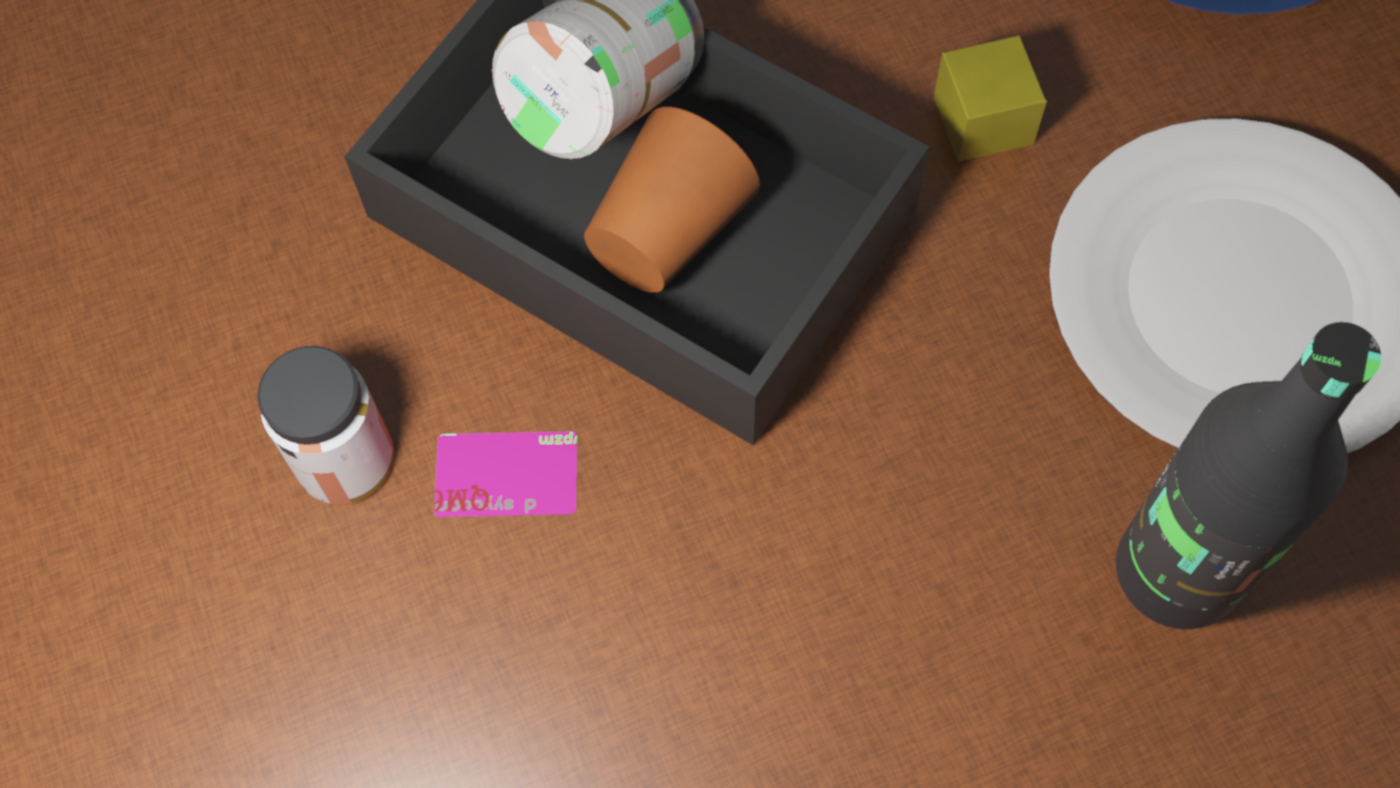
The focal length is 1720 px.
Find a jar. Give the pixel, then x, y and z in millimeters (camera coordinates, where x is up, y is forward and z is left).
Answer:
[325,424], at (-17, 951, 207)

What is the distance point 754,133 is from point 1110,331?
268mm

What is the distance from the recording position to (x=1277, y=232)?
1.109m

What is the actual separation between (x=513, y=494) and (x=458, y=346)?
108mm

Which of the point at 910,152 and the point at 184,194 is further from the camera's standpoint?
the point at 184,194

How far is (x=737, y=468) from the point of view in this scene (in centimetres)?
105.3

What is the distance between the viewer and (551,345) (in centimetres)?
108.8

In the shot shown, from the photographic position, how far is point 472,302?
110.2 centimetres

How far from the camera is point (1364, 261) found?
109.5 centimetres

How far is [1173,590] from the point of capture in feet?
3.144

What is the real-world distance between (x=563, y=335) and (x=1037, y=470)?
0.308 metres

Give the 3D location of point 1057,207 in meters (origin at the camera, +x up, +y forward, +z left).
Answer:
(0.122, 1.124, -0.234)

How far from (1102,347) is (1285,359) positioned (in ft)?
0.380

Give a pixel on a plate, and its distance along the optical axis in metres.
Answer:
[1225, 270], 1.099 metres

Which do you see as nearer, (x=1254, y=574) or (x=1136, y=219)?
(x=1254, y=574)

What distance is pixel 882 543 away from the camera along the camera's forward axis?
103.2 centimetres

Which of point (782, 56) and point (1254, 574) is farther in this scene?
point (782, 56)

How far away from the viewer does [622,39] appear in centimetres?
101.3

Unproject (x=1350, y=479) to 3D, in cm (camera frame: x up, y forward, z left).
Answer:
(-5.2, 104.4, -39.6)
